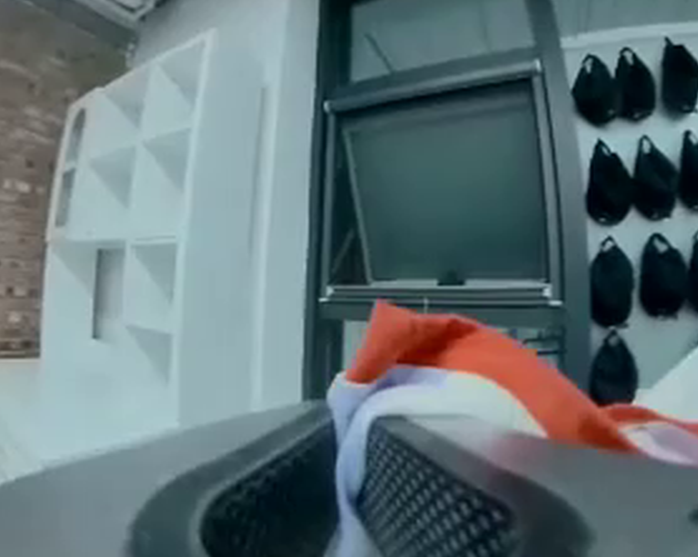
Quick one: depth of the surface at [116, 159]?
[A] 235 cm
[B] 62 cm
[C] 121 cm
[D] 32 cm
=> C
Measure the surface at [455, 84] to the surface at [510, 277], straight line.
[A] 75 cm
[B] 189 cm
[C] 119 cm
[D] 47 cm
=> A
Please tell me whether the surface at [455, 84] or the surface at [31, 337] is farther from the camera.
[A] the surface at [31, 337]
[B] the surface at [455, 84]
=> A
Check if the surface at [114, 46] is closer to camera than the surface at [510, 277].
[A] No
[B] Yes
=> A
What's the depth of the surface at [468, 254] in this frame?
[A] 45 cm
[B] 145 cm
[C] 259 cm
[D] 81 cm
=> B
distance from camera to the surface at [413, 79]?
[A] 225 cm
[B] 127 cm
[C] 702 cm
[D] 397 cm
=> B
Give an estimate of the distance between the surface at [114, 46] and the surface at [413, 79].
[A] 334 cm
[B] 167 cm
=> B
